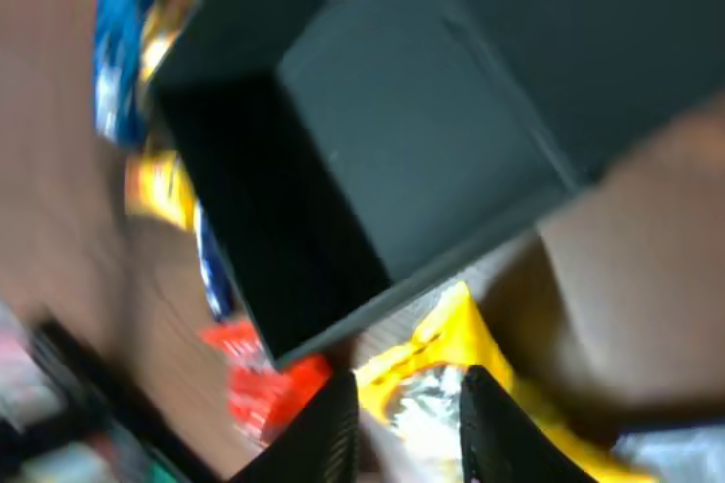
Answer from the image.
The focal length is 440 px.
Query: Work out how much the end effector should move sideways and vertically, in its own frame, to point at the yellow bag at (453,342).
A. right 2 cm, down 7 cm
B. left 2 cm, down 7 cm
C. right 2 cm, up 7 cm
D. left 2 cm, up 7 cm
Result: A. right 2 cm, down 7 cm
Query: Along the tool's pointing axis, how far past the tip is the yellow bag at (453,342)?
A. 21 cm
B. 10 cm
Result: B. 10 cm
